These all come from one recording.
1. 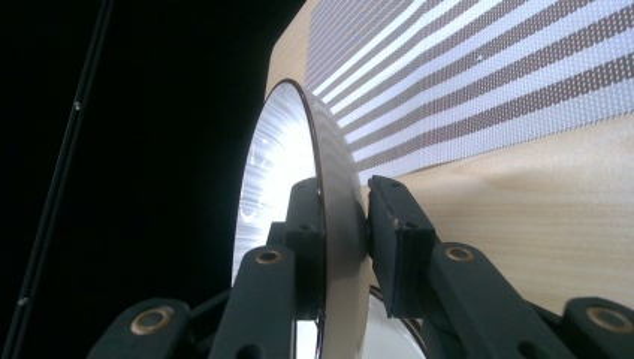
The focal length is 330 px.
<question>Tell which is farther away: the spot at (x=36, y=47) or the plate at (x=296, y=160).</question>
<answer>the spot at (x=36, y=47)</answer>
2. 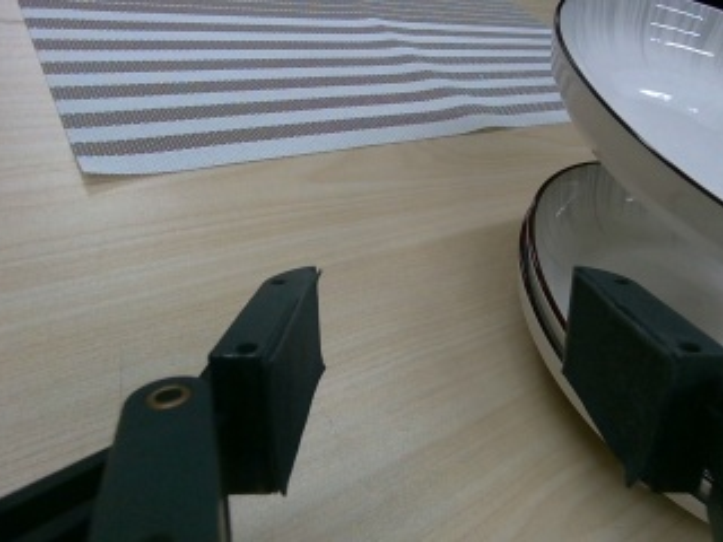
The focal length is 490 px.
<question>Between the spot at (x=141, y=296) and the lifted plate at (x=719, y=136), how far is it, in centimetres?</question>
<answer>about 24.8 centimetres</answer>
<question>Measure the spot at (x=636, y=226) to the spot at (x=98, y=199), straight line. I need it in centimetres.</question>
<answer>about 25.1 centimetres</answer>
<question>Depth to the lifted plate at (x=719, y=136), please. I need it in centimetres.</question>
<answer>about 20.5 centimetres</answer>
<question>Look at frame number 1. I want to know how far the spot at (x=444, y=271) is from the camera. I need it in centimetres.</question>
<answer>about 6.6 centimetres</answer>
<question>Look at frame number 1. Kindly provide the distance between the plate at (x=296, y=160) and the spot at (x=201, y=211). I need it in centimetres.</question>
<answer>about 112.1 centimetres</answer>
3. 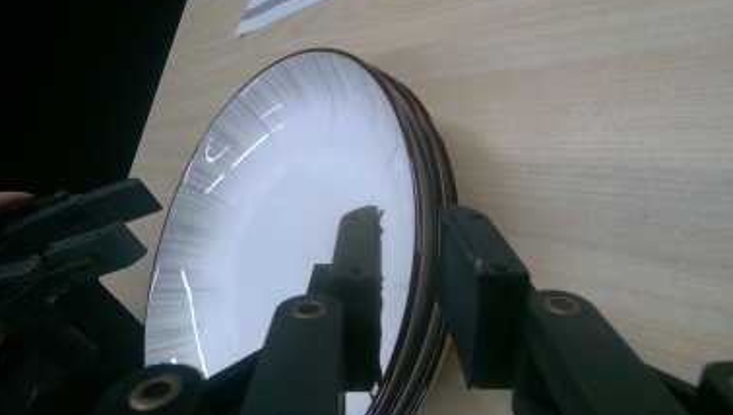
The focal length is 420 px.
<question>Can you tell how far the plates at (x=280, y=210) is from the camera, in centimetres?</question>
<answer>about 22.9 centimetres</answer>
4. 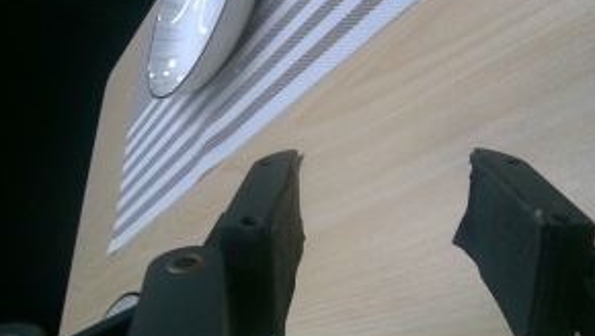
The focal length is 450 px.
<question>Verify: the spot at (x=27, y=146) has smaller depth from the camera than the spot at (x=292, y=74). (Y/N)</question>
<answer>N</answer>
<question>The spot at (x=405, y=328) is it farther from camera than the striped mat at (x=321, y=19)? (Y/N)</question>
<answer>N</answer>
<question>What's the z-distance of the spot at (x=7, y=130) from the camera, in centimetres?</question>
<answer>about 131.7 centimetres</answer>
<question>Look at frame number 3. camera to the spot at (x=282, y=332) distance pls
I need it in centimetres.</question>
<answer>about 6.3 centimetres</answer>
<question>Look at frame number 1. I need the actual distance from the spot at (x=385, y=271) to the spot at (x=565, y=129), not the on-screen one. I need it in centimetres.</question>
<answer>about 13.6 centimetres</answer>
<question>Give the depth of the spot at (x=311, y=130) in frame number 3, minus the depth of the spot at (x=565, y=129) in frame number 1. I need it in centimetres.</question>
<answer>5.9 centimetres</answer>
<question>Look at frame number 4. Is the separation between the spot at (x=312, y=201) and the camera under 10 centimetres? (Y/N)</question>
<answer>N</answer>
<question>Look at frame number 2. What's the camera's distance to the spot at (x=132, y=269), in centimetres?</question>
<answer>about 18.2 centimetres</answer>
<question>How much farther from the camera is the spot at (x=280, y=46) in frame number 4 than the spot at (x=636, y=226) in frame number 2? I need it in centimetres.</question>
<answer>4.0 centimetres</answer>
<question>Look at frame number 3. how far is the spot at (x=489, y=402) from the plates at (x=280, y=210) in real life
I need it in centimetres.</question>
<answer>about 14.1 centimetres</answer>
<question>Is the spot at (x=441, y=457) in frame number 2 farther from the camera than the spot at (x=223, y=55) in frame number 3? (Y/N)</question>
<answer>N</answer>
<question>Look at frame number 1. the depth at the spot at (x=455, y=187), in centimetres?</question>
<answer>about 21.0 centimetres</answer>
